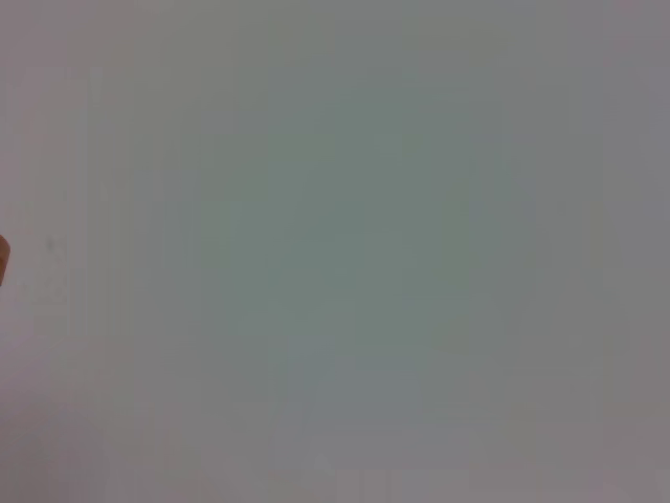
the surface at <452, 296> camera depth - 32.2 cm
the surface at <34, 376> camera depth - 31.4 cm
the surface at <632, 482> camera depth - 30.2 cm
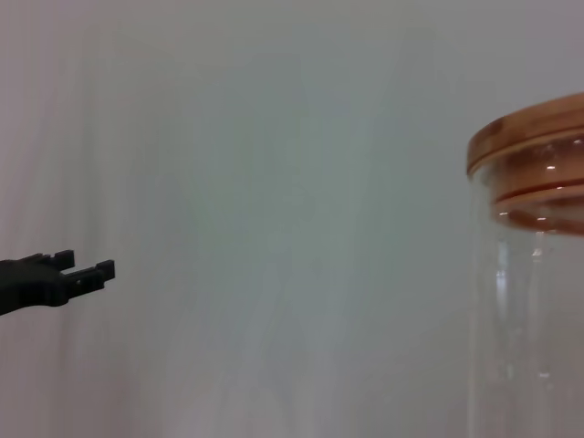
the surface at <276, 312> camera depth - 57.4 cm
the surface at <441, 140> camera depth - 48.5 cm
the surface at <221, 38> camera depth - 68.8 cm
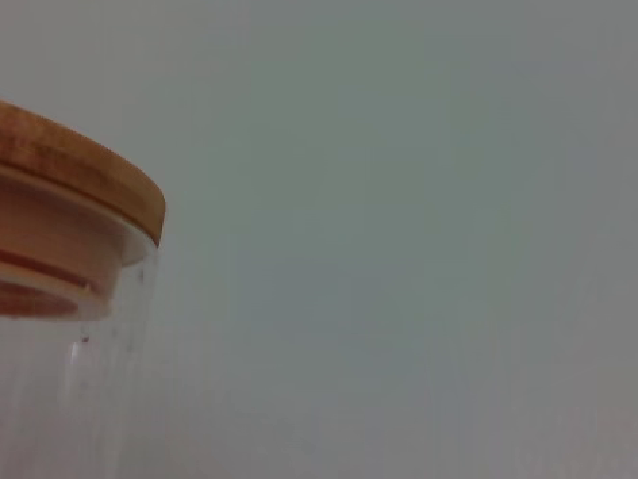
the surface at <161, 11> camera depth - 39.0 cm
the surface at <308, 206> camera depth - 36.0 cm
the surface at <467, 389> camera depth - 33.6 cm
